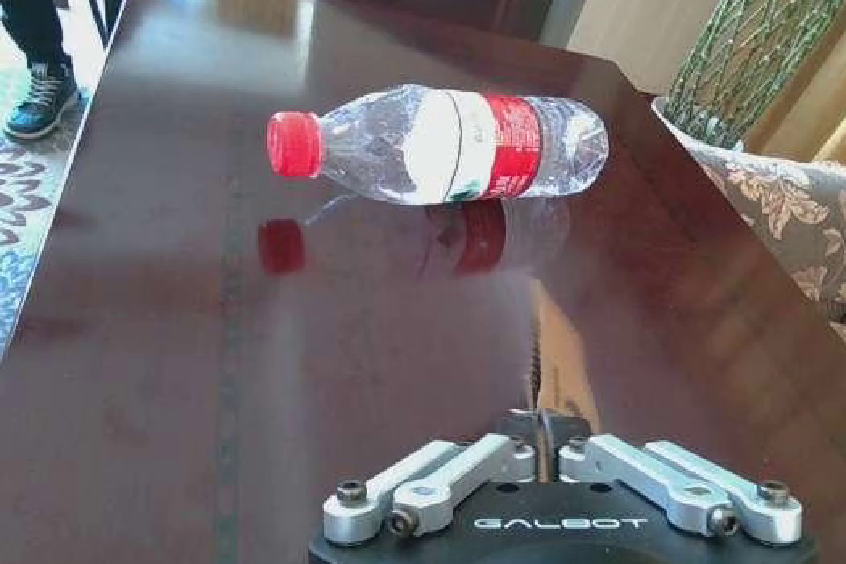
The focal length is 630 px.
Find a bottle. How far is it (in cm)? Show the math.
Location: (439, 145)
Endpoints: (438, 89), (438, 203)
Apparent size = 203 - 89 = 114 px
True size ≈ 6.2 cm
Distance = focal length * true size / apparent size = 630 * 6.2 / 114 = 34.3 cm
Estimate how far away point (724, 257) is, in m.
0.447
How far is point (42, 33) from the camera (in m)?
1.583
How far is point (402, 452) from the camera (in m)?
0.249
